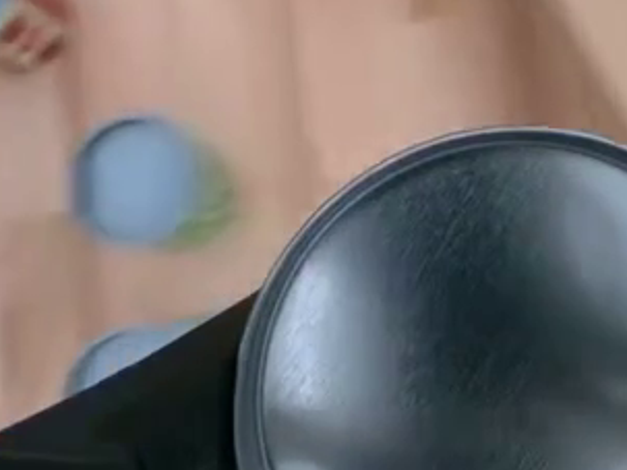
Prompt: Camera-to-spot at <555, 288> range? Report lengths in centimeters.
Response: 7.8 centimetres

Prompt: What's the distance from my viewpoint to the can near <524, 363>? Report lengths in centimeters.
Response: 7.9 centimetres

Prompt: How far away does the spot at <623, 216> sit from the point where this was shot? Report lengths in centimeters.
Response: 7.6 centimetres

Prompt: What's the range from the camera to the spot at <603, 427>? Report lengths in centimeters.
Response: 7.8 centimetres

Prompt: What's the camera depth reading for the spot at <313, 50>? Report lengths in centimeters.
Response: 38.8 centimetres

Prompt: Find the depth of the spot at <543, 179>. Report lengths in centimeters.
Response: 7.7 centimetres

